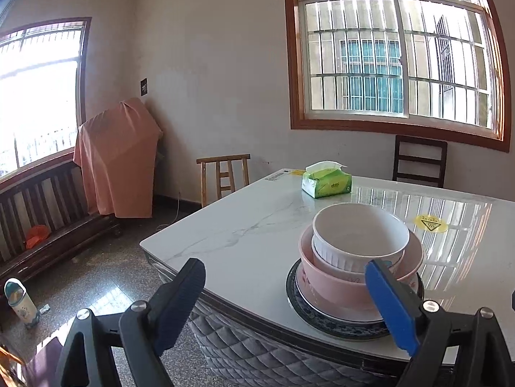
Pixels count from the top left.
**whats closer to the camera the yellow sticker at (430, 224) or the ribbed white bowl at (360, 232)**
The ribbed white bowl

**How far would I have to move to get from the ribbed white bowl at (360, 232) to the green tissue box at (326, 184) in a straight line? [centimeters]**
~38.4 cm

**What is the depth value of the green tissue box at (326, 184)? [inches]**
~25.5 in

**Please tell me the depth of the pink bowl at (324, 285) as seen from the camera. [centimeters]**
~21.1 cm

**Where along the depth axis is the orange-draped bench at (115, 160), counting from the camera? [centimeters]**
~154.6 cm

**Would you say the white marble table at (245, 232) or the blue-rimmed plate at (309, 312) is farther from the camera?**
The white marble table

